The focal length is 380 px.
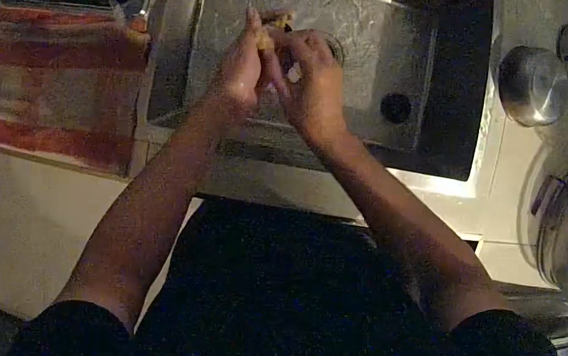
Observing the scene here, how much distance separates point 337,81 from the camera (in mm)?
433

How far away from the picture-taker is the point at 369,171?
1.452 feet

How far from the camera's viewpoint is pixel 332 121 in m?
0.434

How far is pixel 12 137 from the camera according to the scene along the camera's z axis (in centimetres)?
49.2

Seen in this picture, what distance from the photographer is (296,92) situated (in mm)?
442

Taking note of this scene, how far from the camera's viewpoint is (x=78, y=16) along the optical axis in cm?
43.8

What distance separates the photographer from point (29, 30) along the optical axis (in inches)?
17.22

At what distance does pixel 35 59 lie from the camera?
0.454 metres
